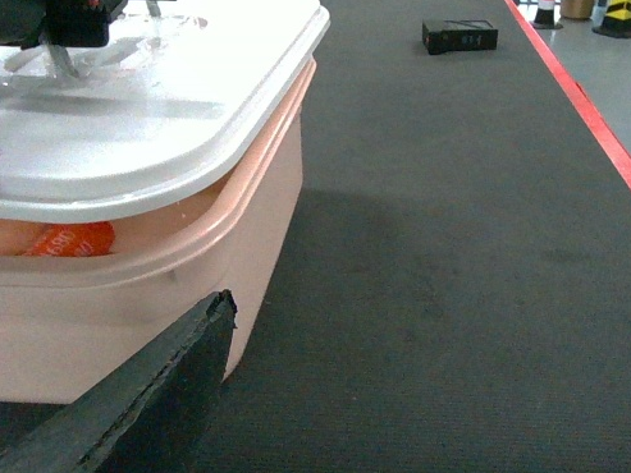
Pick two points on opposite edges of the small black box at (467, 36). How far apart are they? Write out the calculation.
Physical size: about 14.7 cm
Endpoints: (422, 37), (497, 36)
Apparent size = sqrt((497 - 422)^2 + (37 - 36)^2) = 75 px
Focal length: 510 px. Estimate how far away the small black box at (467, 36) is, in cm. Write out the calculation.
Depth = focal length * physical size / apparent size = 510 * 14.7 / 75 = 100.0 cm
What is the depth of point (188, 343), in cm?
8.4
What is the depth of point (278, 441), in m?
0.309
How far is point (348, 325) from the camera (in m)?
0.385
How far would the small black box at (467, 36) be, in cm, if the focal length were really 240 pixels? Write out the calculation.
Depth = focal length * physical size / apparent size = 240 * 14.7 / 75 = 47.0 cm
